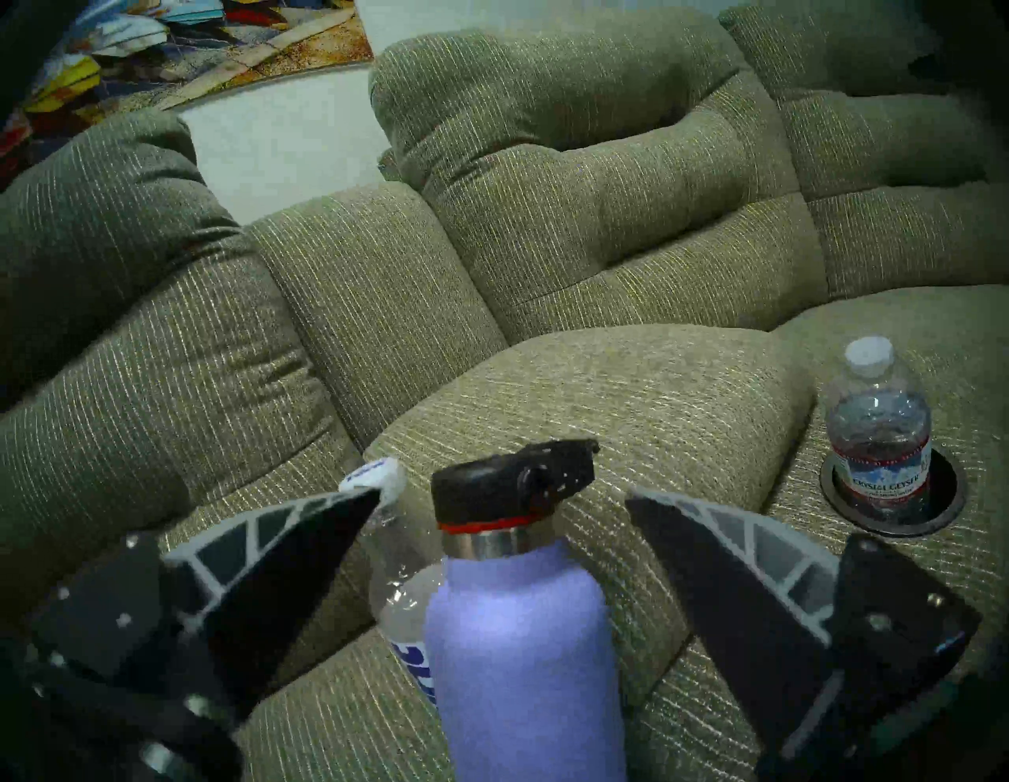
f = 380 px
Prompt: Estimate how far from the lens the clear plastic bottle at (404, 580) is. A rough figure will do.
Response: I'd estimate 8 in.

